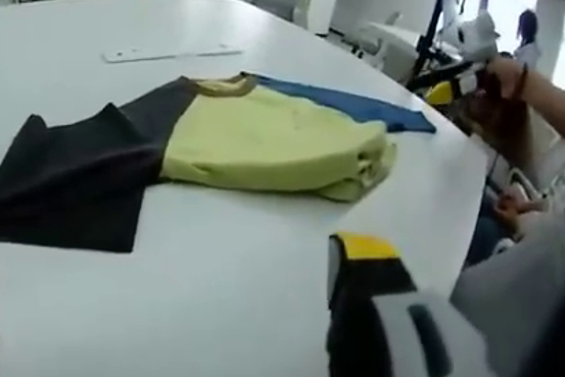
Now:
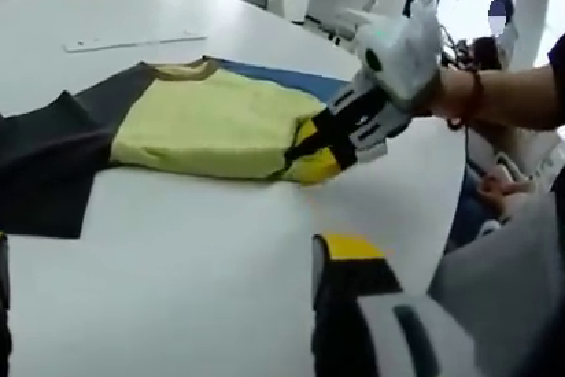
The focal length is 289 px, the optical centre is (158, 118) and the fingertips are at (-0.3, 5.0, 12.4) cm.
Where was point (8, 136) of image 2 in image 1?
[55, 147]
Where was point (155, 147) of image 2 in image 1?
[204, 163]
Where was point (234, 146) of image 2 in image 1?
[277, 163]
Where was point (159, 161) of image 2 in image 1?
[208, 176]
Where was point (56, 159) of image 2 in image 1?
[106, 173]
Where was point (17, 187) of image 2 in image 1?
[66, 200]
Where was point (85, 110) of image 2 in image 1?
[132, 123]
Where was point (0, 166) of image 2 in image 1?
[48, 179]
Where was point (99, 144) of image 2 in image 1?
[150, 159]
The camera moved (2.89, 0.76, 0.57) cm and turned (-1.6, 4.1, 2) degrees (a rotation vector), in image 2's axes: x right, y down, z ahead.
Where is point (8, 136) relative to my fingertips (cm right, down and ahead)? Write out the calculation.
Match in image 1: (55, 147)
Lens distortion: too large to triangulate
Depth ≈ 26.9 cm
Right of the camera ≈ -15.4 cm
Down from the camera ≈ 1.8 cm
From the fingertips = (right, down, depth) − fingertips = (-15.4, 1.8, 26.9) − (-0.3, 5.0, 12.4) = (-15.1, -3.2, 14.5) cm
Is that point where the fingertips would close? no
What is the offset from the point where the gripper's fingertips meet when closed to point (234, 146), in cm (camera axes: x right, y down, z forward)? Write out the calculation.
Match in image 1: (277, 163)
Lens distortion: too large to triangulate
Depth ≈ 27.6 cm
Right of the camera = (x − centre x) × depth ÷ focal length = (234 − 158) × 27.6 ÷ 289 = 7.3 cm
Down from the camera = (y − centre y) × depth ÷ focal length = (146 − 118) × 27.6 ÷ 289 = 2.7 cm
From the fingertips = (right, down, depth) − fingertips = (7.3, 2.7, 27.6) − (-0.3, 5.0, 12.4) = (7.6, -2.3, 15.2) cm
Is that point where the fingertips would close? no
